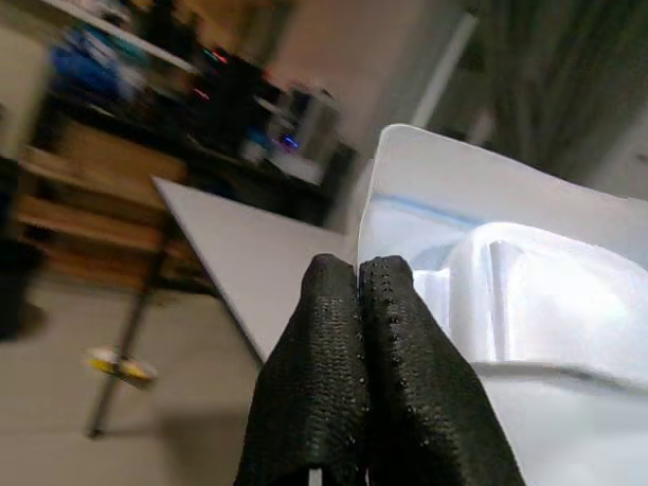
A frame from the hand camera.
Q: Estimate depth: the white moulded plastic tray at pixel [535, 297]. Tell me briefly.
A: Close to 12.3 cm.
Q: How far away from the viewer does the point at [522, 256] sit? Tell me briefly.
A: 13.5 cm.
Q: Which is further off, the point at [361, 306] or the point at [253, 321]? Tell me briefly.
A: That's the point at [253, 321].
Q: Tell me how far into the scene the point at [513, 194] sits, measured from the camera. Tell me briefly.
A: Depth: 15.3 cm.
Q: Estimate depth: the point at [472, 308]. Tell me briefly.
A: Maybe 11.5 cm.
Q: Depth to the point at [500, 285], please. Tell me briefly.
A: Roughly 12.2 cm from the viewpoint.
